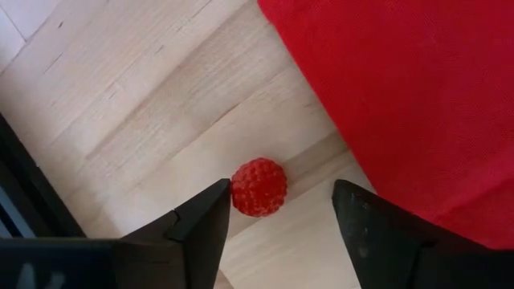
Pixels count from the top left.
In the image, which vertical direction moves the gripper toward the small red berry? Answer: up
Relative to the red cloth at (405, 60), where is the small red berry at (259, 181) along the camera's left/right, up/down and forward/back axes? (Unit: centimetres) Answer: left: 5.0 cm, down: 4.2 cm and forward: 0.9 cm
